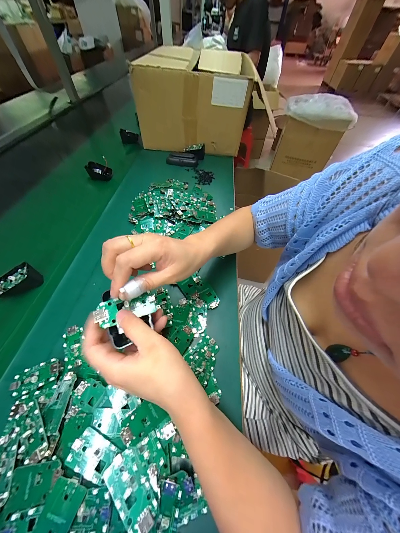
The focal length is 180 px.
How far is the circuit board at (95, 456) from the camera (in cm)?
19.0
